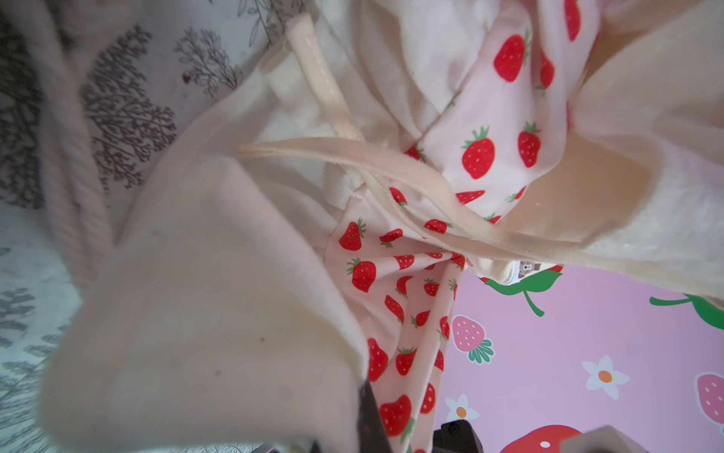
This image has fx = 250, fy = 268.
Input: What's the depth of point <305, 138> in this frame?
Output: 101mm
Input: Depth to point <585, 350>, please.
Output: 452mm
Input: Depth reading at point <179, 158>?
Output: 90mm
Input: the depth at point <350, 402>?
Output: 70mm
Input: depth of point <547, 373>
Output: 465mm
